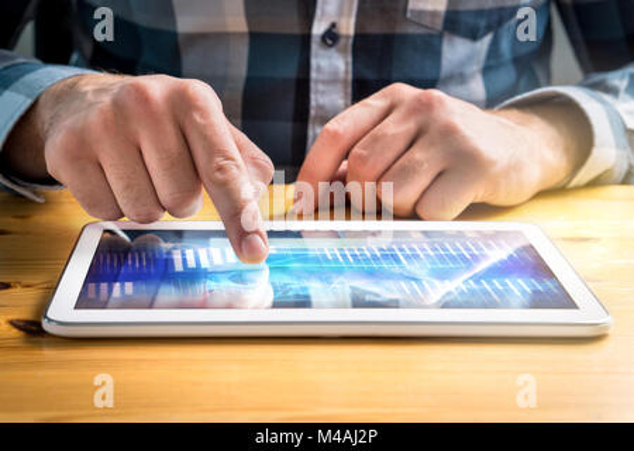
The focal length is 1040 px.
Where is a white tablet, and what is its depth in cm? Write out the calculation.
Pixel: (323, 281)
Edge pixels: (61, 281), (585, 285)
Size in pixels = sqrt((585 - 61)^2 + (285 - 281)^2) = 524 px
Physical size: about 23.5 cm
Distance from the camera = focal length * physical size / size in pixels = 1040 * 23.5 / 524 = 46.6 cm
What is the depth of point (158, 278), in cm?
46.9
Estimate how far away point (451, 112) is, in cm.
58.7
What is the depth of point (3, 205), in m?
0.60
